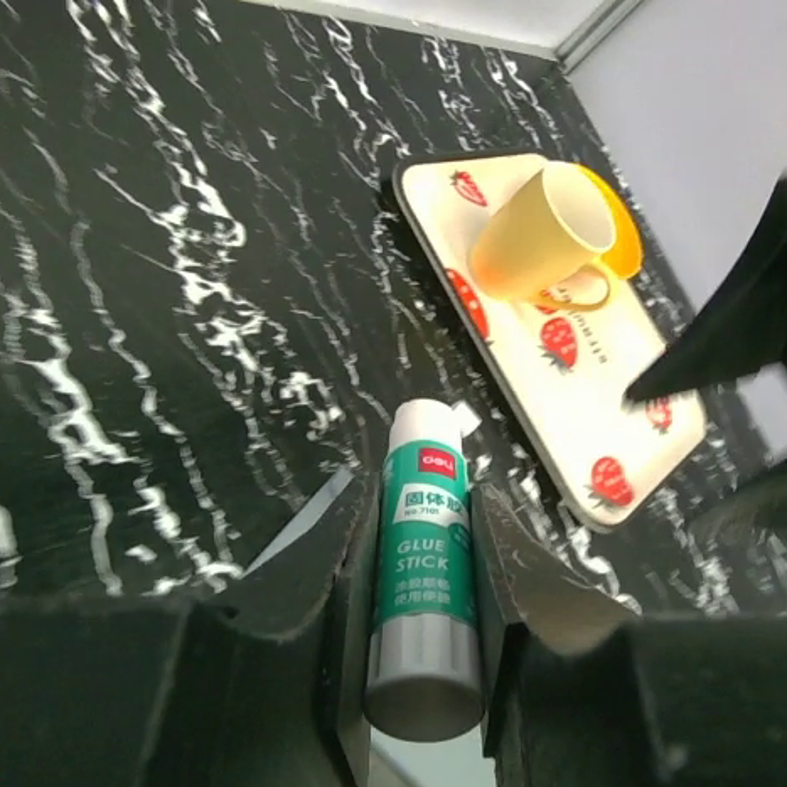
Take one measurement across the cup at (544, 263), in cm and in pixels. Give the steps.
Real size ≈ 10.9 cm
Edges: (509, 300), (605, 203)
Apparent size = sqrt((605 - 509)^2 + (300 - 203)^2) = 136 px
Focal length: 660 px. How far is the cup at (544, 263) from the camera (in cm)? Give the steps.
Depth = focal length * real size / apparent size = 660 * 10.9 / 136 = 52.9 cm
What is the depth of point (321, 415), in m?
0.418
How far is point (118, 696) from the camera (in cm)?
3.1
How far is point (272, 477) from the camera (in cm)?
38.1
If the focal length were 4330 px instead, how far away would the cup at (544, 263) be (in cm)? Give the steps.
Depth = focal length * real size / apparent size = 4330 * 10.9 / 136 = 347.0 cm
